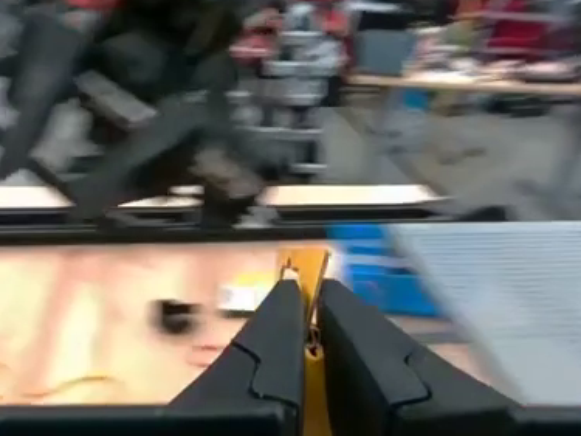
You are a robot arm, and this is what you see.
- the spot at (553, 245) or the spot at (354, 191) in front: spot at (553, 245)
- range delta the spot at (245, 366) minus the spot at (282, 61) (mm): -2111
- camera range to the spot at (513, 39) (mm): 3786
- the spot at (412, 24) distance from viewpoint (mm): 2137
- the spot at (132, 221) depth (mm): 665
